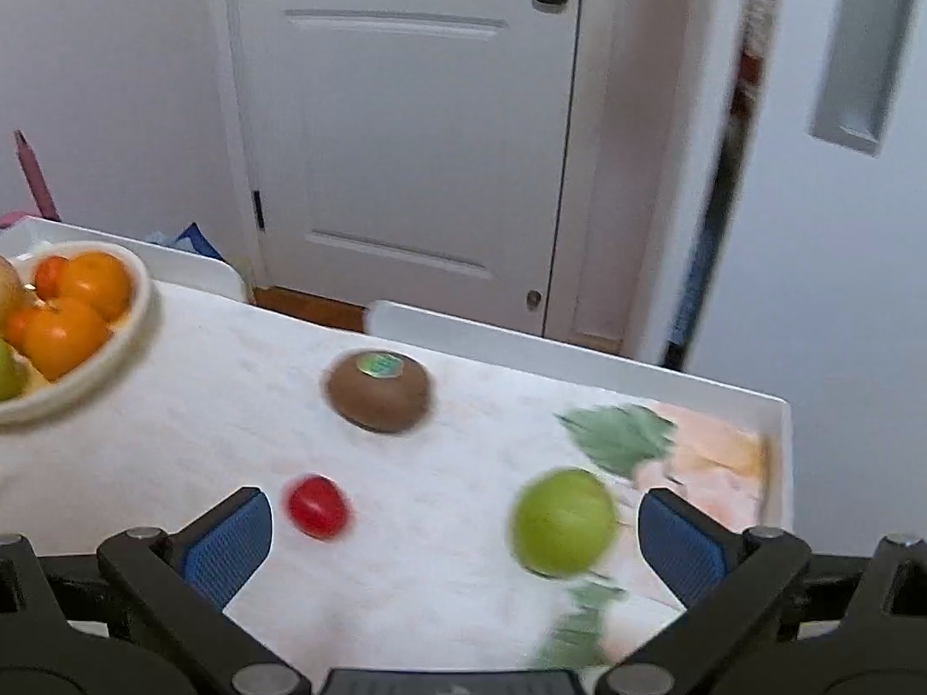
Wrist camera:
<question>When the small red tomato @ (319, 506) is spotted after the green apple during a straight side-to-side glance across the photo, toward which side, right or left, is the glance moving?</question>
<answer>left</answer>
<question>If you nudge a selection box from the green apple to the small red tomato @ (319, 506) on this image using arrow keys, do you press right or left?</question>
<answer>left</answer>
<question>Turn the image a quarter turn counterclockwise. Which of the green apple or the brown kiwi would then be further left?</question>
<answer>the brown kiwi</answer>
